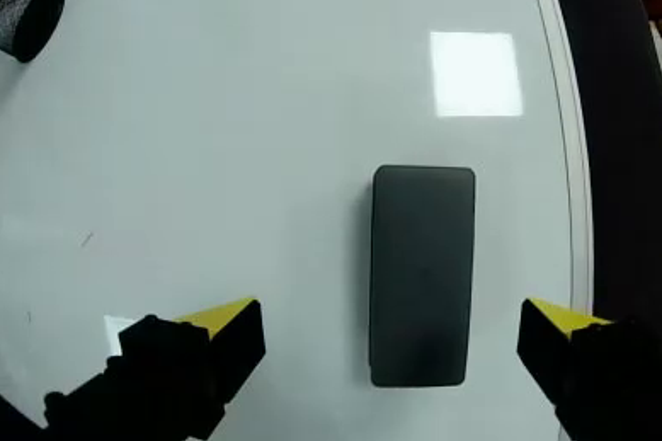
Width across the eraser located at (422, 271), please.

Around 47 millimeters across.

